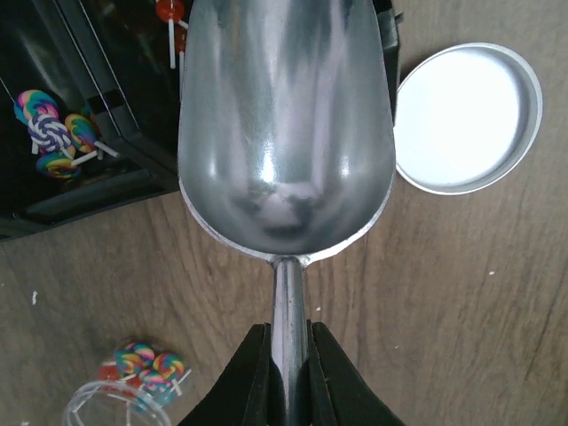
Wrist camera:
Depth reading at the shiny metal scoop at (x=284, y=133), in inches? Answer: 3.9 inches
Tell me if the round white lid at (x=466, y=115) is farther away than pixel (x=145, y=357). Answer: No
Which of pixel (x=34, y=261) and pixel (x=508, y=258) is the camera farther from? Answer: Pixel (x=34, y=261)
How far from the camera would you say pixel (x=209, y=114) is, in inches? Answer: 3.9 inches
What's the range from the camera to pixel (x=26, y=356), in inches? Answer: 13.1 inches
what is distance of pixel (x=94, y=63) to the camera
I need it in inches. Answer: 5.6 inches
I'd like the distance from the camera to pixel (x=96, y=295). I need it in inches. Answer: 11.6 inches
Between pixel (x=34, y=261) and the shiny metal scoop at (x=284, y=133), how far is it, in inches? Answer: 11.4 inches
